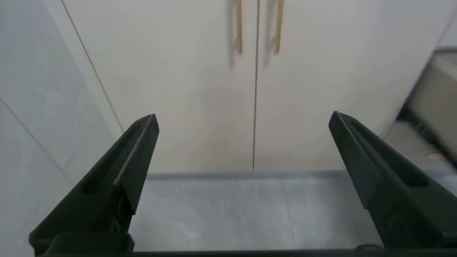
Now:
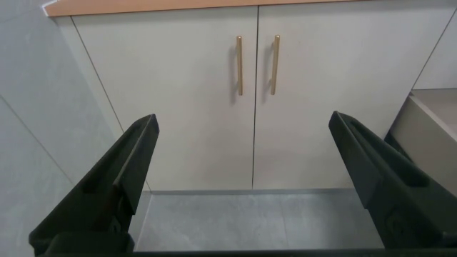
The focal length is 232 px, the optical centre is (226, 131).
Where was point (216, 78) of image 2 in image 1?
[213, 35]
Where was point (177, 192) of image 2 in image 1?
[173, 176]
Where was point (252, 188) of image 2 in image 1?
[253, 171]
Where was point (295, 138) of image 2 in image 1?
[301, 110]
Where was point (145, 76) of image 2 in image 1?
[133, 33]
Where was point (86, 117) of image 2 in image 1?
[67, 81]
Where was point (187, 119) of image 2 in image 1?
[181, 88]
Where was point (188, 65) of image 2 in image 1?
[181, 19]
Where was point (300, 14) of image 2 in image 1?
out of view
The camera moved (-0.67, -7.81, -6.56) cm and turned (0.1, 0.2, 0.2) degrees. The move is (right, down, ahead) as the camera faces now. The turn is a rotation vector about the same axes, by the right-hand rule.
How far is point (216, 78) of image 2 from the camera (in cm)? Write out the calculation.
In image 1: (213, 35)
Lens distortion: small
With the camera's turn undone = (213, 35) rotated by (-0.1, -0.2, -0.2) degrees = (212, 36)
Shift in y = 36 − 78 = -42 px
Pixels from centre = 36 − 131 = -95 px
Depth = (focal length × move down − pixels from centre × move ahead) ÷ shift = (232 × (-7.81) − (-95) × (-6.56)) ÷ (-42) = (-1811.92 − 623.2) ÷ (-42) = -2435.12 ÷ (-42) = 58.0 cm
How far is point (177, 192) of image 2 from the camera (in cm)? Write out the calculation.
In image 1: (173, 176)
Lens distortion: small
With the camera's turn undone = (173, 176) rotated by (-0.1, -0.2, -0.2) degrees = (172, 177)
Shift in y = 177 − 192 = -15 px
Pixels from centre = 177 − 131 = 46 px
Depth = (focal length × move down − pixels from centre × move ahead) ÷ shift = (232 × (-7.81) − 46 × (-6.56)) ÷ (-15) = (-1811.92 − (-301.76)) ÷ (-15) = -1510.16 ÷ (-15) = 100.7 cm
